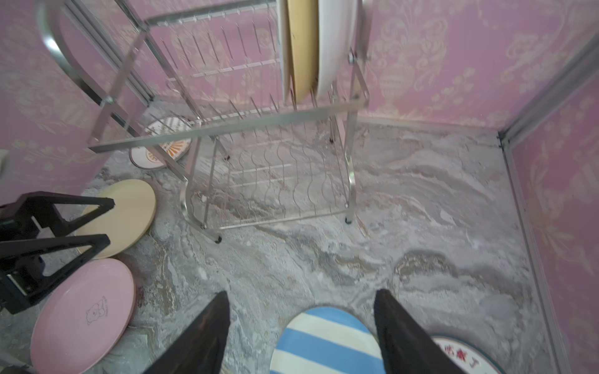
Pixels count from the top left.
[request] Looking through the gripper camera, what's the vertical distance between the gripper's aim line and the yellow plate @ <304, 25>? (in centimetres) Digits only. Use signs: + is up.
[reply] 11.9
[request] From the wrist camera's point of view, how high or low is the striped plate @ <327, 343> relative to the gripper's aim? (in centimetres) Digits only. Count up as positive.
[reply] -33.1
[request] Is the striped plate @ <327, 343> leftwards compared to the claw? Return a boolean.
[reply] false
[request] Need the left-right offset of the yellow plate @ <304, 25> wrt the fingertips. (in centimetres) Digits only. Use signs: + is left.
[reply] -0.2
[request] Determine the axial distance between the fingertips and the striped plate @ <327, 343>. (in centimetres) Digits only.
[reply] 16.1
